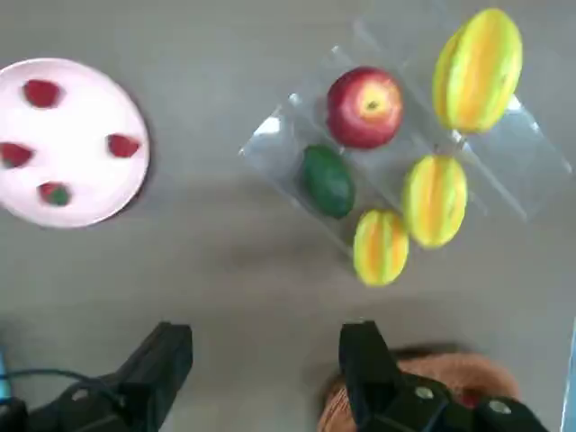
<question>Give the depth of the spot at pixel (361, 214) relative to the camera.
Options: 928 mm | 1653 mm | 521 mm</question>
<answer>521 mm</answer>
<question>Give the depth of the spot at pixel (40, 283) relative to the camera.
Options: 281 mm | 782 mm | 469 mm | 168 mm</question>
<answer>469 mm</answer>
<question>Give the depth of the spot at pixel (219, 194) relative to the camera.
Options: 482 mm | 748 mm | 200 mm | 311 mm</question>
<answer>482 mm</answer>
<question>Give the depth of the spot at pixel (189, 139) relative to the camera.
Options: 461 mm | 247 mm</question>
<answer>461 mm</answer>
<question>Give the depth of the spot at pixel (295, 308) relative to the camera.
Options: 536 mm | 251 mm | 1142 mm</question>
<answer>536 mm</answer>
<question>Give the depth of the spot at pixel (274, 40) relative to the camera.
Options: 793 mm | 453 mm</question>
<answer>453 mm</answer>
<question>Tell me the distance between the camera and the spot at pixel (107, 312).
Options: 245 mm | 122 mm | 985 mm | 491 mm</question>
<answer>491 mm</answer>
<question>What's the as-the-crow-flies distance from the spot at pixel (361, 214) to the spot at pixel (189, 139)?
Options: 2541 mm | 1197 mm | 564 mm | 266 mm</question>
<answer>266 mm</answer>
